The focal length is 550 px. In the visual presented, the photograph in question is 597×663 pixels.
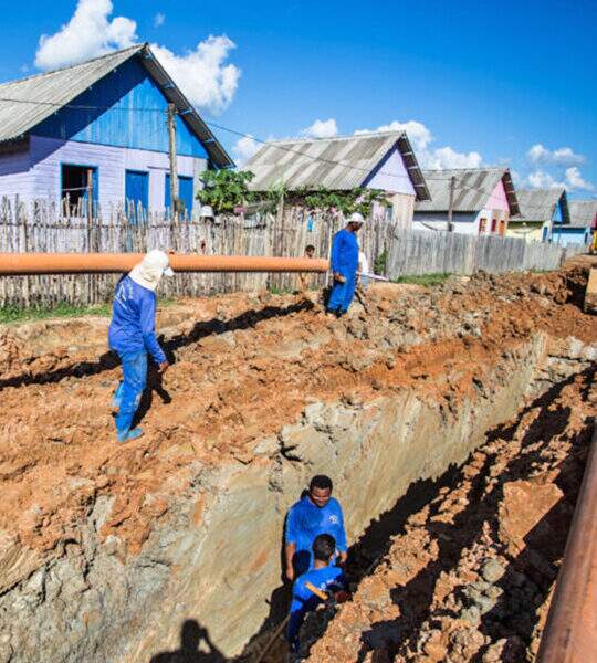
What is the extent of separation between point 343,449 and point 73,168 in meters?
10.7

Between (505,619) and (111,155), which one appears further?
(111,155)

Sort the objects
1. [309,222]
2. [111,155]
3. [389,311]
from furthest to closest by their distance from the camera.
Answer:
[111,155], [309,222], [389,311]

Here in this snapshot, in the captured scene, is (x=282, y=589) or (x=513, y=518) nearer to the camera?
(x=513, y=518)

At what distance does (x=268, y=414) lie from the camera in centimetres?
582

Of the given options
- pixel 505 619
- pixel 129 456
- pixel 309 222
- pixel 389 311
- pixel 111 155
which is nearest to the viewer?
pixel 505 619

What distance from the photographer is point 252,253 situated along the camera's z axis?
1077cm

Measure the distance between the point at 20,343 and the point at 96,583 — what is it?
3.62 meters

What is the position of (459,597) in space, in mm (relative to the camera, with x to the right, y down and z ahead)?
(966, 1596, 3312)

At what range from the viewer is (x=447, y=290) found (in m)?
11.0

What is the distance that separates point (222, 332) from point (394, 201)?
15.3 m

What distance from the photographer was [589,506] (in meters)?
2.18

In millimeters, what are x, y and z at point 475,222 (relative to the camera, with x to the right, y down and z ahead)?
(9111, -5592, 28328)

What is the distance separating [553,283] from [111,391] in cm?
881

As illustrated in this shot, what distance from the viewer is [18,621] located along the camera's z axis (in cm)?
374

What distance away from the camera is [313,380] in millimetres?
6684

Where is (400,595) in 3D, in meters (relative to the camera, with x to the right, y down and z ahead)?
(0.72, 1.87, 3.91)

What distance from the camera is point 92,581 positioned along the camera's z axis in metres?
4.07

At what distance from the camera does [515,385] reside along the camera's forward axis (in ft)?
28.5

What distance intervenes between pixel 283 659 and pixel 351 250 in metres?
5.02

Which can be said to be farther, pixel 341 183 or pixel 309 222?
pixel 341 183

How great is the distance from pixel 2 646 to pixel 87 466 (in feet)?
4.62

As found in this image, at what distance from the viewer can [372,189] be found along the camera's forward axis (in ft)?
59.5
